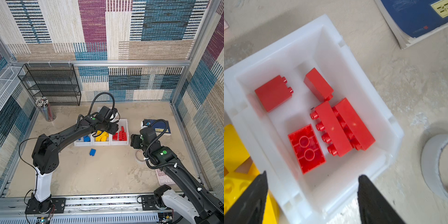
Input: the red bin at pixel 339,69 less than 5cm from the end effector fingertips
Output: No
